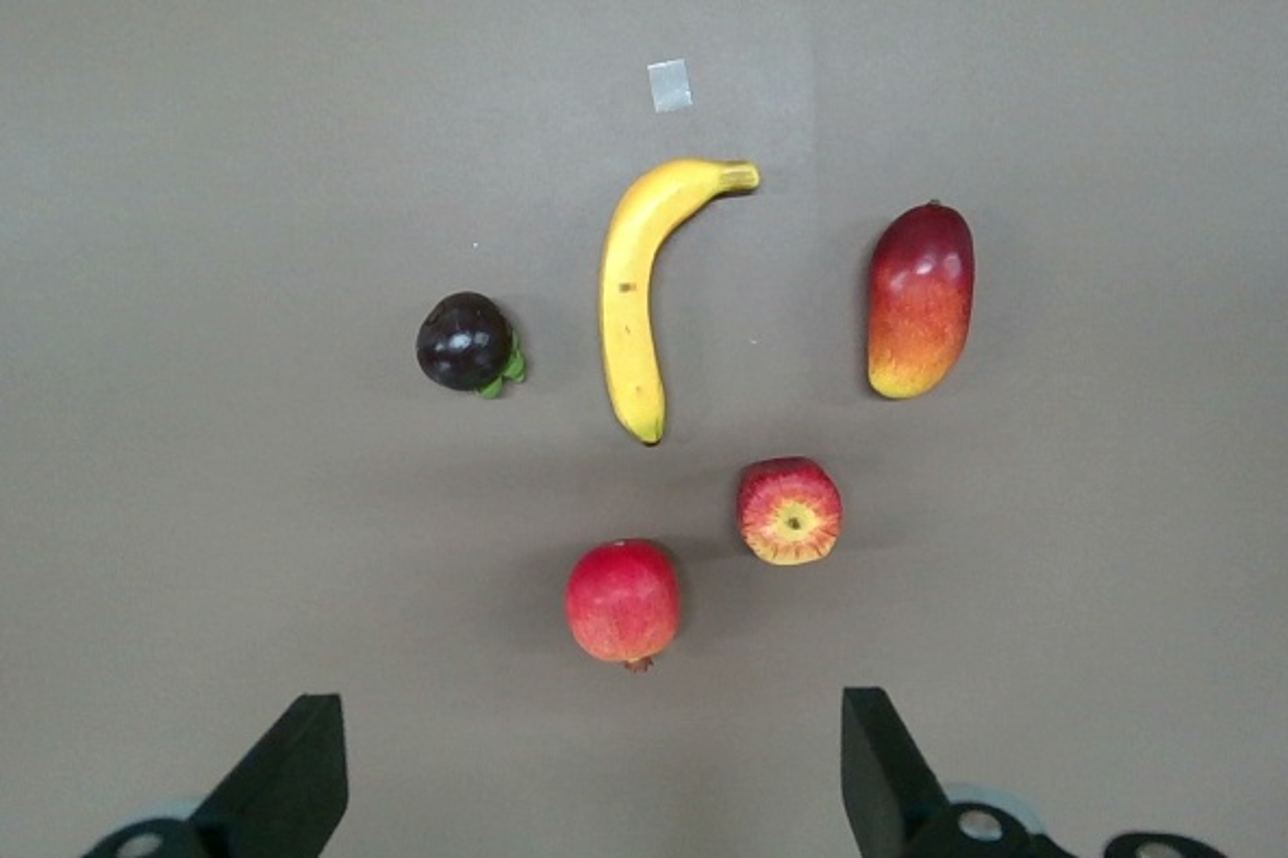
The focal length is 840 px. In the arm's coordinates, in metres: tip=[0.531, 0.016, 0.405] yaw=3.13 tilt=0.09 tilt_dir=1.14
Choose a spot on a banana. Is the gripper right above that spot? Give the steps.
Banana: pixel (676, 187)
Where the gripper would land: (658, 385)
Gap right in the picture ≈ 0.014 m
Gap up in the picture ≈ 0.124 m
Picture right, in the arm's axes = (cos(yaw), sin(yaw)) = (cos(3.13), sin(3.13)) = (-1.000, 0.012)
Picture up, in the arm's axes = (-sin(yaw), cos(yaw)) = (-0.012, -1.000)
Move = gap right × picture right + gap up × picture up = 0.014 × (-1.000, 0.012) + 0.124 × (-0.012, -1.000) = (-0.015, -0.124) m
New position = tip + move = (0.531, 0.016) + (-0.015, -0.124) = (0.516, -0.108) m
Distance to move = √((-0.015)² + (-0.124)²) = 0.125 m
Lined up (within 0.02 m)? 0.125 ≥ 0.02, so no
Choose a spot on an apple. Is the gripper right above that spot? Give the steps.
Apple: pixel (787, 496)
Where the gripper would land: (658, 385)
Gap right in the picture ≈ 0.080 m
Gap up in the picture ≈ -0.065 m
Picture right, in the arm's axes = (cos(yaw), sin(yaw)) = (cos(3.13), sin(3.13)) = (-1.000, 0.012)
Picture up, in the arm's axes = (-sin(yaw), cos(yaw)) = (-0.012, -1.000)
Move = gap right × picture right + gap up × picture up = 0.080 × (-1.000, 0.012) + (-0.065) × (-0.012, -1.000) = (-0.079, 0.066) m
New position = tip + move = (0.531, 0.016) + (-0.079, 0.066) = (0.452, 0.082) m
Distance to move = √((-0.079)² + 0.066²) = 0.103 m
Lined up (within 0.02 m)? 0.103 ≥ 0.02, so no
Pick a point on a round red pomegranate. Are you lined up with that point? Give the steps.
Round red pomegranate: pixel (624, 587)
Where the gripper would land: (658, 385)
Gap right in the picture ≈ -0.023 m
Gap up in the picture ≈ -0.124 m
Picture right, in the arm's axes = (cos(yaw), sin(yaw)) = (cos(3.13), sin(3.13)) = (-1.000, 0.012)
Picture up, in the arm's axes = (-sin(yaw), cos(yaw)) = (-0.012, -1.000)
Move = gap right × picture right + gap up × picture up = -0.023 × (-1.000, 0.012) + (-0.124) × (-0.012, -1.000) = (0.024, 0.124) m
New position = tip + move = (0.531, 0.016) + (0.024, 0.124) = (0.555, 0.140) m
Distance to move = √(0.024² + 0.124²) = 0.126 m
Lined up (within 0.02 m)? 0.126 ≥ 0.02, so no
